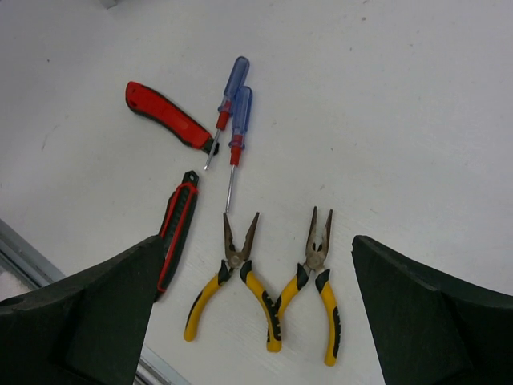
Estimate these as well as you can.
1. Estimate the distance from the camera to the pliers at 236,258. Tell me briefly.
The pliers at 236,258 sit 35.4 cm from the camera.
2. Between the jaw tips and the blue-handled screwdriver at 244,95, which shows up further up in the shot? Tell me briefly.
In the shot, the blue-handled screwdriver at 244,95 appears further up.
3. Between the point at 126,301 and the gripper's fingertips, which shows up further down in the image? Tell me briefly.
In the image, the point at 126,301 appears further down.
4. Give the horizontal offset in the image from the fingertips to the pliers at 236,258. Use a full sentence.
Relative to the jaws, the side-to-side position of the pliers at 236,258 is 2.4 cm left.
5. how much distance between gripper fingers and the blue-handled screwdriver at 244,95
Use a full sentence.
From the fingertips, the distance to the blue-handled screwdriver at 244,95 comes to 28.8 cm.
